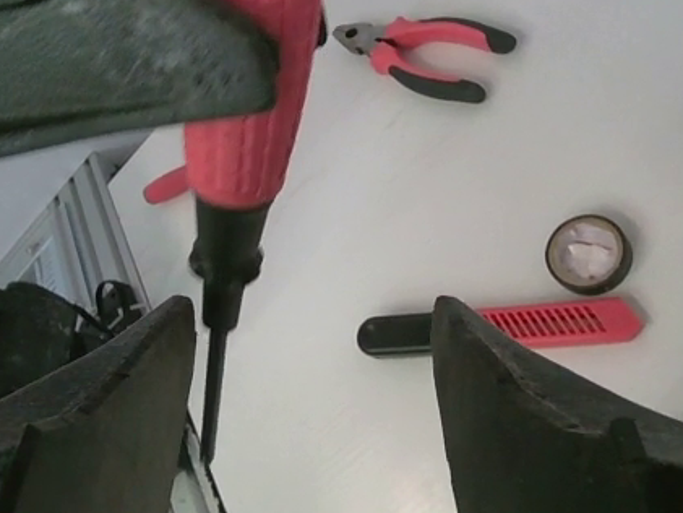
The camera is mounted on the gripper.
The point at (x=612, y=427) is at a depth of 7.8 centimetres.
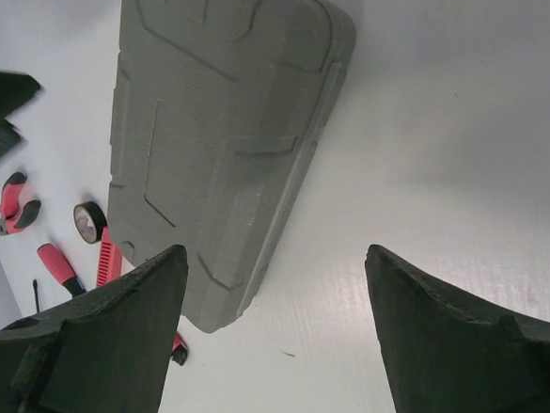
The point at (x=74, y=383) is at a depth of 6.7 centimetres.
